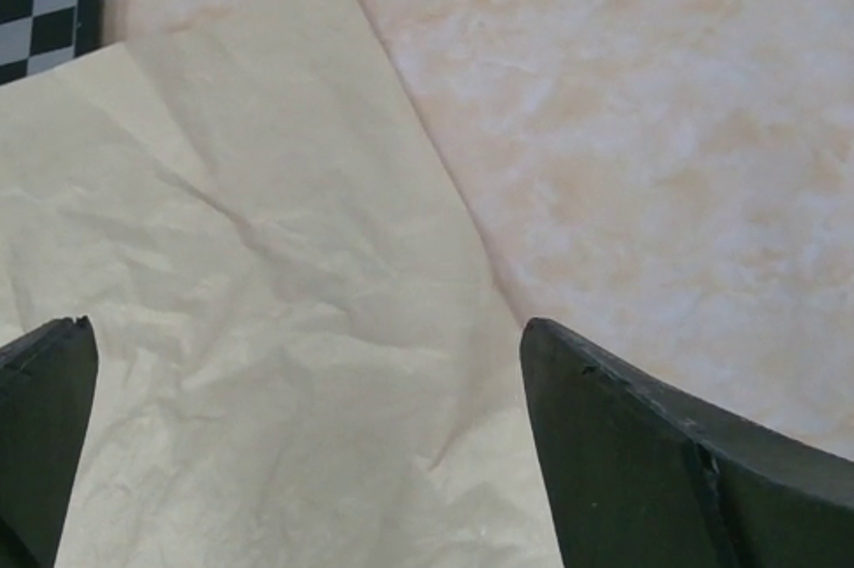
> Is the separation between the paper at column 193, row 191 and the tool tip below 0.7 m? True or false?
True
